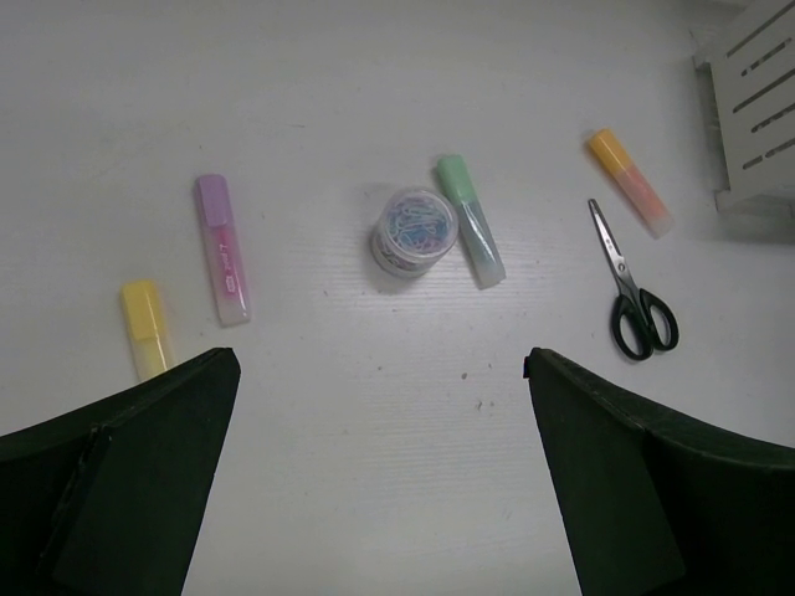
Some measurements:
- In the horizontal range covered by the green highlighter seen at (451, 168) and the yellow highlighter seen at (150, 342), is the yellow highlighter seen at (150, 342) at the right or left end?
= left
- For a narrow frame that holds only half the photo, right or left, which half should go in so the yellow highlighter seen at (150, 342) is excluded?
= right
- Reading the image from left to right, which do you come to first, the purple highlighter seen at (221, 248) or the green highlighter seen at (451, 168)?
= the purple highlighter
